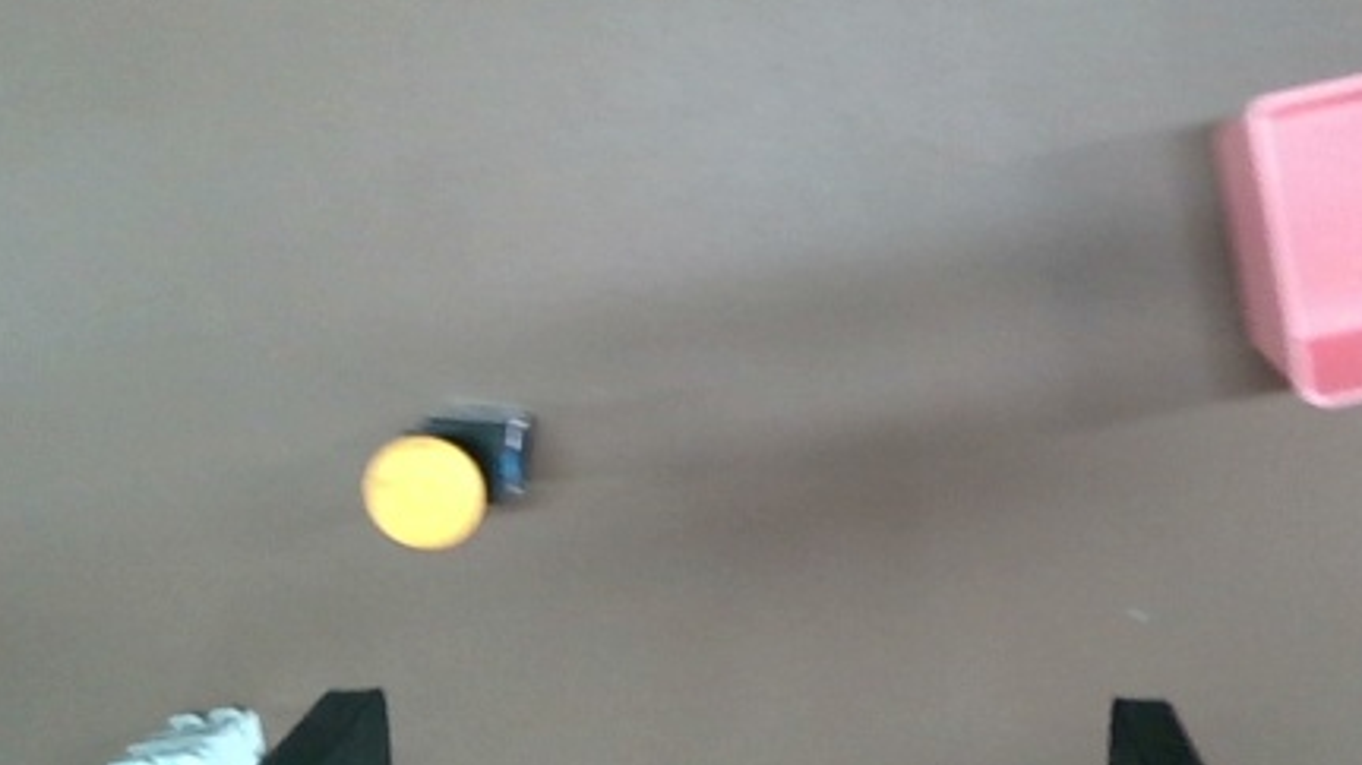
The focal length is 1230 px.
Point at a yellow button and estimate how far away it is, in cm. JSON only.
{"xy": [425, 485], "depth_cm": 41.7}
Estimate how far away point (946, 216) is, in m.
0.487
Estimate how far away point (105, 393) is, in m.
0.494
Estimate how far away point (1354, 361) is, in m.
0.451
